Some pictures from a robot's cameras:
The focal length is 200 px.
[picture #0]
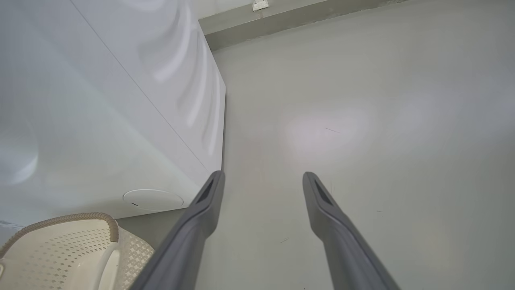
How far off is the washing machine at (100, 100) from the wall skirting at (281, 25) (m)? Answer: Straight line: 0.823m.
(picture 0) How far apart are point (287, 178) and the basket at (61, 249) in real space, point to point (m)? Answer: Somewhere around 0.489m.
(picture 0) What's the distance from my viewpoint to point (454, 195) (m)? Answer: Roughly 0.314m from the viewpoint.
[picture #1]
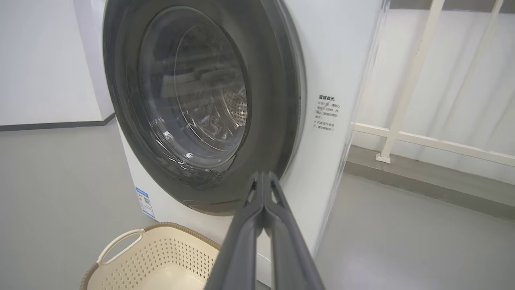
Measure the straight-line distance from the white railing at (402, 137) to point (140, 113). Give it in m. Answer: Around 1.051m.
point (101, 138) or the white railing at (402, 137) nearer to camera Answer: The white railing at (402, 137) is closer to the camera.
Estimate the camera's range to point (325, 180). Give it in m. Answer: Point (325, 180) sits about 0.297m away.
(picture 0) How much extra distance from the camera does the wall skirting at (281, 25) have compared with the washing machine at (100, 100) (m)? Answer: Approximately 0.635m.
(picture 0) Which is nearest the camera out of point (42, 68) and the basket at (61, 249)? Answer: Point (42, 68) is in front.
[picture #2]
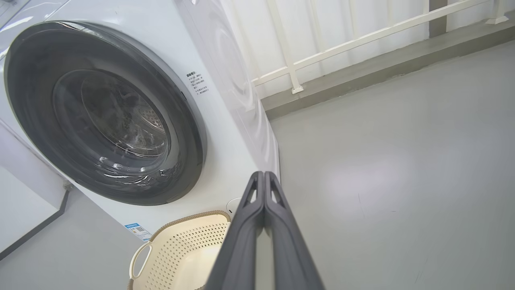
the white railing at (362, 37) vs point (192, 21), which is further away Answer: Farther: the white railing at (362, 37)
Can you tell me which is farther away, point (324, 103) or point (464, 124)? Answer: My answer is point (324, 103).
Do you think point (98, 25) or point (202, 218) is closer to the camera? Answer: Pretty sure it's point (98, 25).
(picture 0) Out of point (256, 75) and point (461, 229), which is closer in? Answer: Point (461, 229), it seems.
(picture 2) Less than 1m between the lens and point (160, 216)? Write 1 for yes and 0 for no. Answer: 1
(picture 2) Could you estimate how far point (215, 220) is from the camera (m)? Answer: Approximately 0.575m.
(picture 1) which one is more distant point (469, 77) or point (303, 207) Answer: Point (469, 77) is the more distant one.
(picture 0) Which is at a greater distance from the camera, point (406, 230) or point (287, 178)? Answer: Point (287, 178), it's more distant.
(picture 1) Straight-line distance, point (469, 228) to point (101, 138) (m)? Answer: Around 1.874m, point to point.
